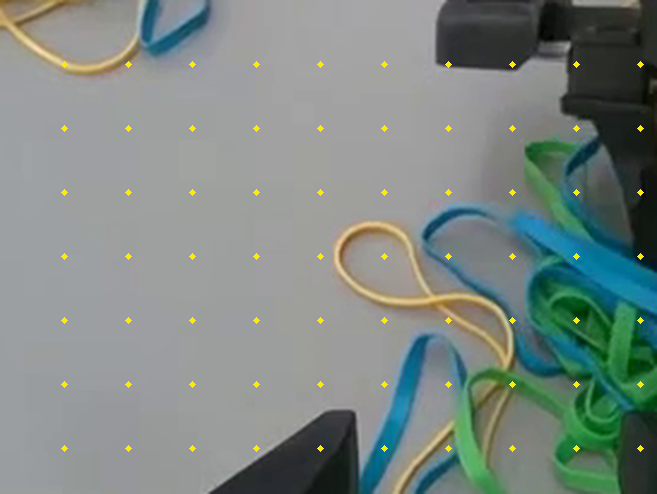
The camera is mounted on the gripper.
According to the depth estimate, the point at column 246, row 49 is 0.355 metres from the camera.
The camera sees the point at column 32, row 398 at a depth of 0.268 metres.
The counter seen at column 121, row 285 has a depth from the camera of 0.290 metres.
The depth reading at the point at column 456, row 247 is 0.282 metres.
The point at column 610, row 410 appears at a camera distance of 0.228 metres.
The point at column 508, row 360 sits 0.249 metres from the camera.
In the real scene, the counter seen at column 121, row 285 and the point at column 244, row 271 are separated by 0.044 metres, point to point.
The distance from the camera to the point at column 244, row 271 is 0.288 metres.
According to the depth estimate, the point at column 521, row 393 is 0.244 metres from the camera.
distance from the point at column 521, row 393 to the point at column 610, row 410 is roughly 0.029 metres
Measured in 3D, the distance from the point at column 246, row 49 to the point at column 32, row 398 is 0.174 metres.
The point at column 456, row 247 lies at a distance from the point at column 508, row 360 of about 0.051 metres.
